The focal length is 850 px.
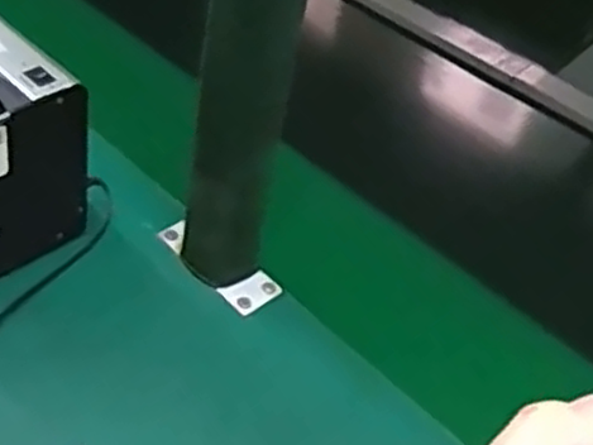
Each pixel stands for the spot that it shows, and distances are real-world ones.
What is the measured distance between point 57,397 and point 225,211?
0.541 ft

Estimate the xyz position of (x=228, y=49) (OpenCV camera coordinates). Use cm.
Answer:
(-4.1, -10.4, 50.4)

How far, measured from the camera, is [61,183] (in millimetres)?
590

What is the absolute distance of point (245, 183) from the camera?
1.865ft

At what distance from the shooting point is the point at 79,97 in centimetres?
54.5

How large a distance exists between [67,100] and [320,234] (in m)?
0.230

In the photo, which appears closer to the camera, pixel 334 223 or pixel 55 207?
pixel 55 207

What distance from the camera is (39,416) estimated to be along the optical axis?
0.530 m

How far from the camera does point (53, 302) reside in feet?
1.946

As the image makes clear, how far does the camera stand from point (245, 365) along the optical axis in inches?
23.58

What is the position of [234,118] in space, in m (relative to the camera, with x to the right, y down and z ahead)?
(-0.039, -0.066, 0.534)

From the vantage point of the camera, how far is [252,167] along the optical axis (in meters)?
0.561

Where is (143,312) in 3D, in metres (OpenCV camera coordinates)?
(-0.110, 0.065, 0.609)

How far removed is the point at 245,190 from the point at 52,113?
0.139m

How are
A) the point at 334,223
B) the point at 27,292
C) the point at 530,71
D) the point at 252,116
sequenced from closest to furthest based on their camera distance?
the point at 252,116 < the point at 27,292 < the point at 334,223 < the point at 530,71

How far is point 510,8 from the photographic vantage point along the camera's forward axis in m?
1.480

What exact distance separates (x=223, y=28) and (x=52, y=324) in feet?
0.784

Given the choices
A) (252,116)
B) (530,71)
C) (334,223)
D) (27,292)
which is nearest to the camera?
(252,116)

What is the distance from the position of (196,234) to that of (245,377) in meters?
0.106

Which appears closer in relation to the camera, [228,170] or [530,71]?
[228,170]

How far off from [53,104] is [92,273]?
0.144 m

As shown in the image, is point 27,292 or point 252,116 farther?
point 27,292

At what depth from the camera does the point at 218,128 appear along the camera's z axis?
0.539 m
